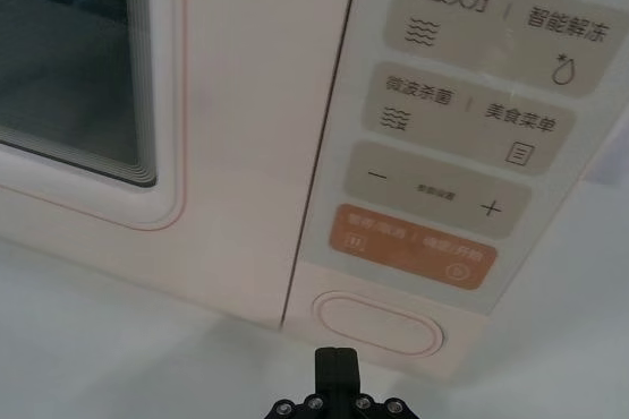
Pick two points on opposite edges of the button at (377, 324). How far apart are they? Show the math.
True span: about 5.7 cm
Edges: (313, 304), (441, 345)
Apparent span = sqrt((441 - 313)^2 + (345 - 304)^2) = 134 px
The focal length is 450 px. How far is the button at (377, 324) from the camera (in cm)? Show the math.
Distance from the camera = focal length * true span / apparent span = 450 * 5.7 / 134 = 19.1 cm
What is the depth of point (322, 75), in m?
0.13
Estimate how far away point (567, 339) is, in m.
0.26
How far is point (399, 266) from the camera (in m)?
0.17
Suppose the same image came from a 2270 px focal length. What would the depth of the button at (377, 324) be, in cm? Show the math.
Distance from the camera = focal length * true span / apparent span = 2270 * 5.7 / 134 = 96.6 cm
